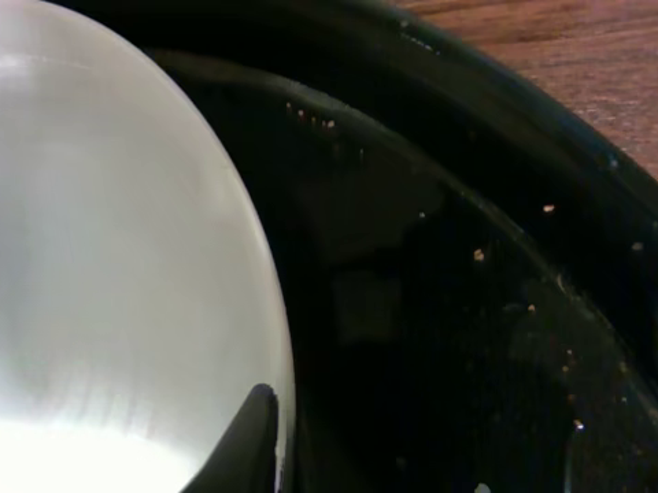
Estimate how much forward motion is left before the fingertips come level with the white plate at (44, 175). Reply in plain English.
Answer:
In the pointing direction, the distance still to close between the jaws and the white plate at (44, 175) is 5.3 centimeters.
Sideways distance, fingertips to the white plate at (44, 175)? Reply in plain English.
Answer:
To line the gripper up with the white plate at (44, 175), it needs to move 7.0 centimeters to the left.
